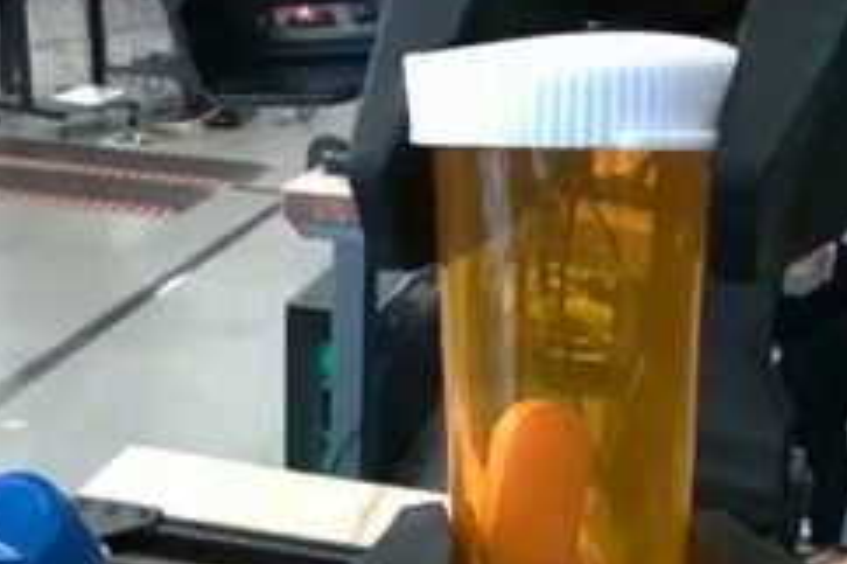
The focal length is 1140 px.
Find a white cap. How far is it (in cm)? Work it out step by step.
Pixel: (575, 96)
Edges: (407, 91), (726, 91)
Span in the image = 726 - 407 = 319 px
Actual span ≈ 2.6 cm
Distance = focal length * actual span / span in the image = 1140 * 2.6 / 319 = 9.3 cm
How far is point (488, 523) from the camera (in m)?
0.098
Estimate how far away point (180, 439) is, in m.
2.717
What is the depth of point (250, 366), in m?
3.142
